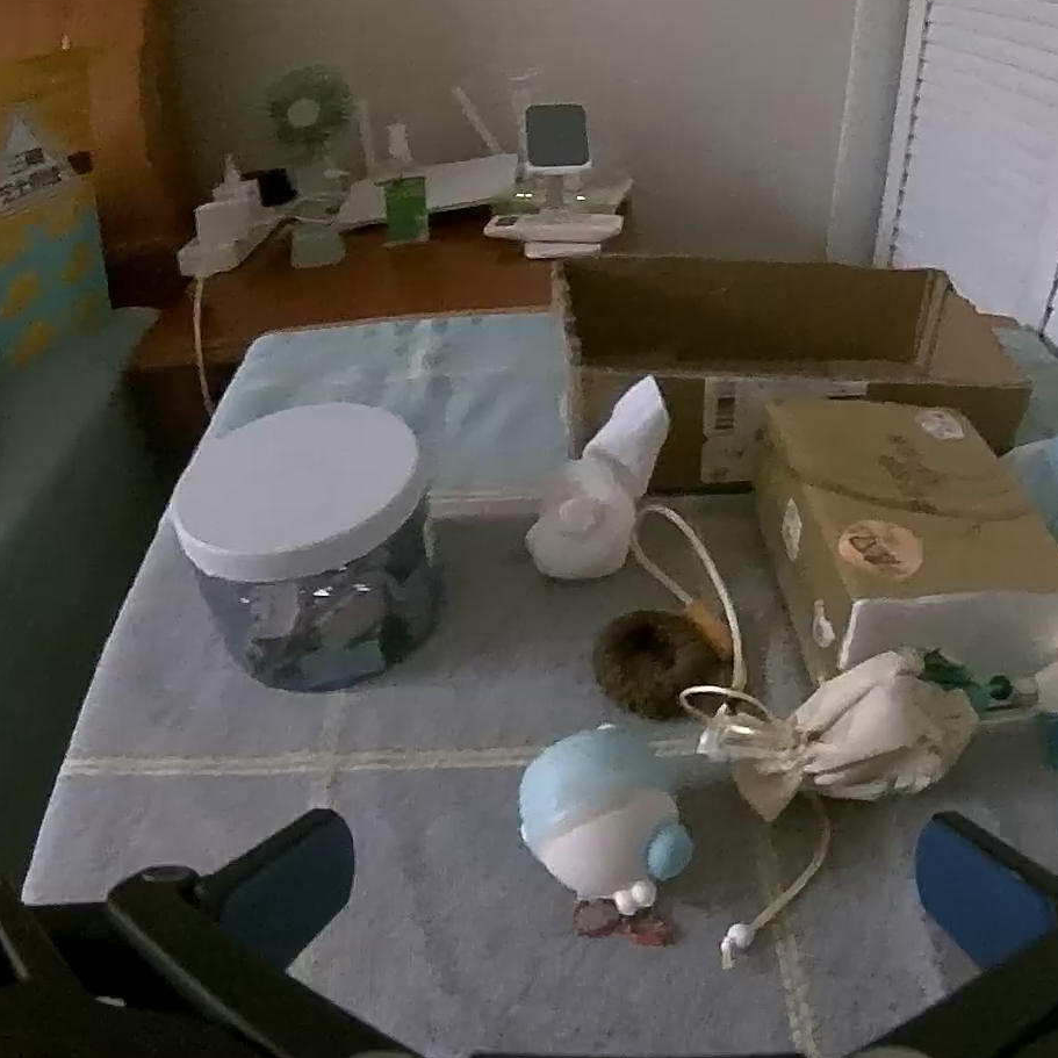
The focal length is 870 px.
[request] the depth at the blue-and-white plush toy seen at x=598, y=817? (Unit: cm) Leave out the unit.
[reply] 23.5
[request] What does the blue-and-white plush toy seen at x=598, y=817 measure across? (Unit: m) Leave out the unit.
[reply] 0.052
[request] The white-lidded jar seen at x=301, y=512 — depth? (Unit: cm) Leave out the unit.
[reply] 28.4
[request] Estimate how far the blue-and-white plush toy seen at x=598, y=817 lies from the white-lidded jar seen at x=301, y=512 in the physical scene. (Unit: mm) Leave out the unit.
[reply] 148
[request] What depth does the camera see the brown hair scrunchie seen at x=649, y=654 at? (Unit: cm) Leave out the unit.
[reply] 32.9
